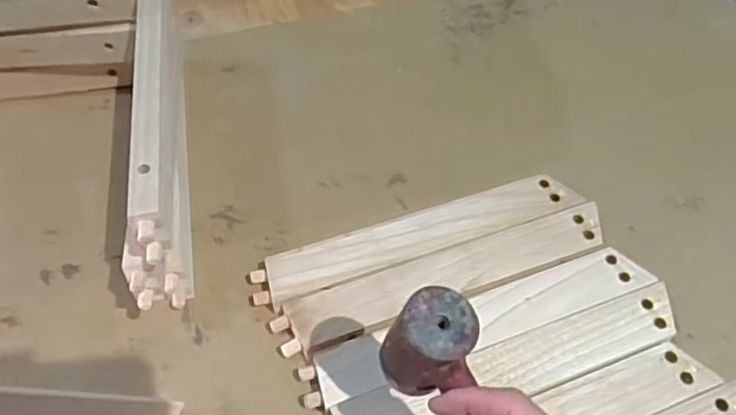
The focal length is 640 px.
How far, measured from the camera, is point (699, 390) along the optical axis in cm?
47.2

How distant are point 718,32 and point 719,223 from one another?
28.5 cm

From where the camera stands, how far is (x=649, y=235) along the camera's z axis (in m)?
0.571

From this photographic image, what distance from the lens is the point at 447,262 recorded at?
20.90 inches

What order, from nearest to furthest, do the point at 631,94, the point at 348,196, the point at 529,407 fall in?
the point at 529,407
the point at 348,196
the point at 631,94

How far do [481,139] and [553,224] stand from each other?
14.2cm

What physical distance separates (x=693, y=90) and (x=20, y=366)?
2.268 feet

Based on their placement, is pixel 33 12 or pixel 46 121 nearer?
pixel 33 12

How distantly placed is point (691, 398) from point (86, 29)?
588 millimetres

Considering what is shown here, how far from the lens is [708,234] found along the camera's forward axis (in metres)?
0.574

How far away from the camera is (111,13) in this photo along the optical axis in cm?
57.8

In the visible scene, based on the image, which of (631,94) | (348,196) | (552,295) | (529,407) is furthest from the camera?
(631,94)

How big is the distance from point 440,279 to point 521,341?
0.079m

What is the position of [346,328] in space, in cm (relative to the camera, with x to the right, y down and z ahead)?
(-1.7, 9.4, 50.1)

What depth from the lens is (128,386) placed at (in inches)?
19.17

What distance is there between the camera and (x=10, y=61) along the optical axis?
605 millimetres

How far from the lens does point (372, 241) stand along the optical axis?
1.776ft

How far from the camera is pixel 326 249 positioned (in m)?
0.537

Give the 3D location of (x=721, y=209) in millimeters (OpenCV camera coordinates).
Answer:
(325, 2, 590)

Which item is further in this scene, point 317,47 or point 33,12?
point 317,47

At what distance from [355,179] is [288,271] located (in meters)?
0.128

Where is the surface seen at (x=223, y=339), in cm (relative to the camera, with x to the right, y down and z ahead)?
(-11.5, 10.5, 51.3)
